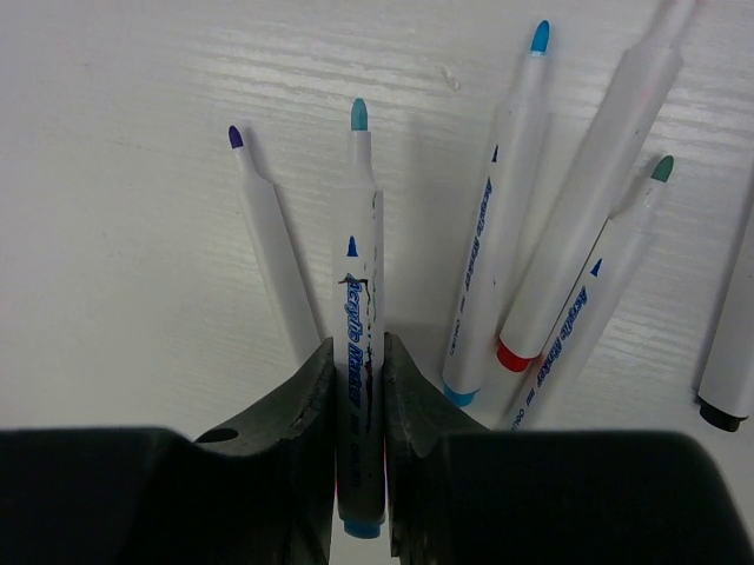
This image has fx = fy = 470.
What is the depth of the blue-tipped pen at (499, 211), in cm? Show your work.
Actual size ≈ 1.3 cm
Edge pixels: (479, 207), (525, 217)
Size in the image = √((525 − 479)² + (217 − 207)²) = 47 px
Distance from the camera = focal length × actual size ÷ size in the image = 470 × 1.3 ÷ 47 = 13.0 cm
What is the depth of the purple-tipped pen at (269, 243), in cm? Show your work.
Actual size ≈ 1.2 cm
Edge pixels: (253, 249), (289, 238)
Size in the image = √((289 − 253)² + (249 − 238)²) = 38 px
Distance from the camera = focal length × actual size ÷ size in the image = 470 × 1.2 ÷ 38 = 14.8 cm
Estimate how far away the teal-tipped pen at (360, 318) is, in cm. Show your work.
Actual size ≈ 1.2 cm
Edge pixels: (332, 318), (383, 318)
Size in the image = 383 − 332 = 51 px
Distance from the camera = focal length × actual size ÷ size in the image = 470 × 1.2 ÷ 51 = 11.1 cm
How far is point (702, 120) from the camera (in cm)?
11.5
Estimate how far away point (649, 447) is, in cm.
3.3
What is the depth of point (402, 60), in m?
0.131
